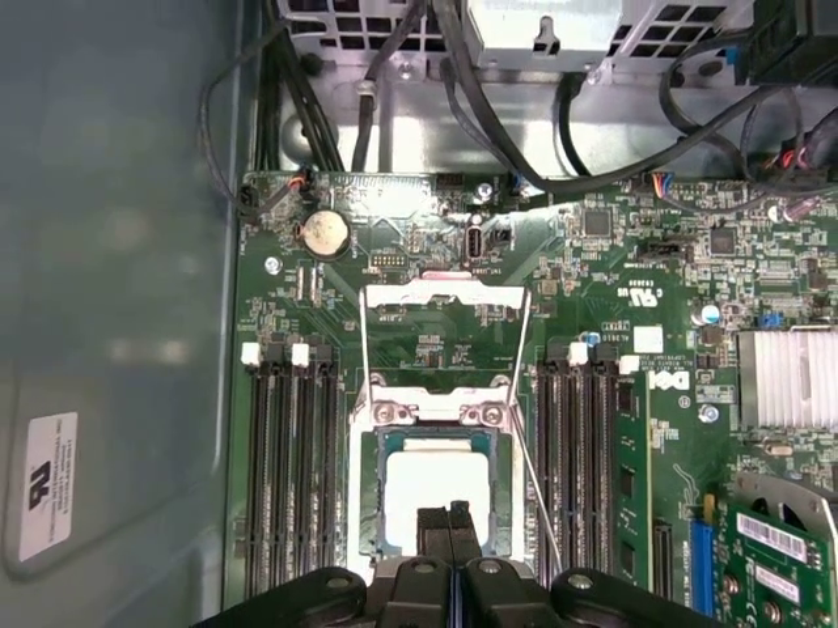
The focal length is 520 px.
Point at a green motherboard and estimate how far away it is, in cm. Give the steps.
Location: (423, 314)
Edge pixels: (232, 387), (821, 407)
Size in pixels = √((821 - 232)² + (407 - 387)²) = 589 px
Real size ≈ 25.6 cm
Distance = focal length · real size / size in pixels = 520 · 25.6 / 589 = 22.6 cm
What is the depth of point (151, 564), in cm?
16.5
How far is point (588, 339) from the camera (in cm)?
22.5
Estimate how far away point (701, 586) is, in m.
0.218
